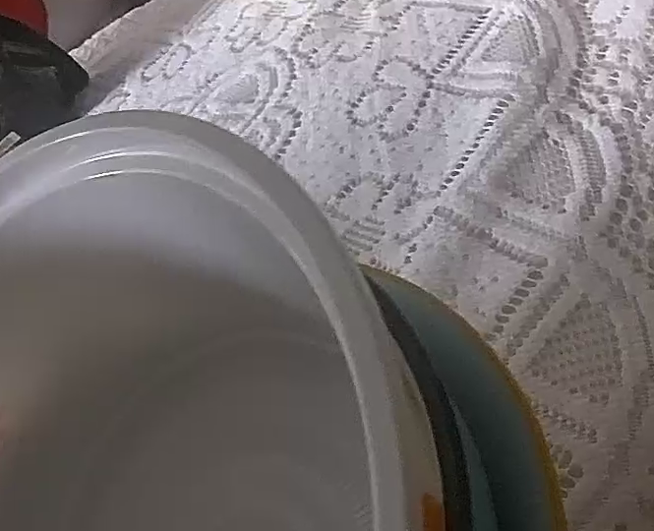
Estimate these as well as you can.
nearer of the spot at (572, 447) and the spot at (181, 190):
The spot at (181, 190).
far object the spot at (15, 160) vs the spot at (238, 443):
The spot at (238, 443).
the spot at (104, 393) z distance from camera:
17cm.
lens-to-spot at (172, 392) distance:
17cm.
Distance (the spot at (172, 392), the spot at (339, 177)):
14cm.
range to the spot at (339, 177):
29cm.
